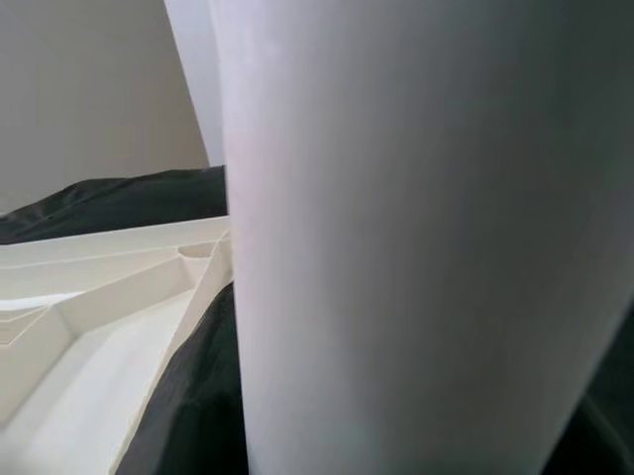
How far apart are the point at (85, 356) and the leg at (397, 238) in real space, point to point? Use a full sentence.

The estimated distance from the leg at (397, 238) to the point at (85, 356) is 0.261 m.

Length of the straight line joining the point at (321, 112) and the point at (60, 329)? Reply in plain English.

Straight-line distance, the point at (321, 112) to the point at (60, 329): 0.276 m.

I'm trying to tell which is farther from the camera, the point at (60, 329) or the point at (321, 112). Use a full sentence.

Depth comparison of the point at (60, 329) and the point at (321, 112): the farther is the point at (60, 329).

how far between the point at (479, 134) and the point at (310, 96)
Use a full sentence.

From the point at (479, 134) to the point at (310, 96) it is 0.019 m.

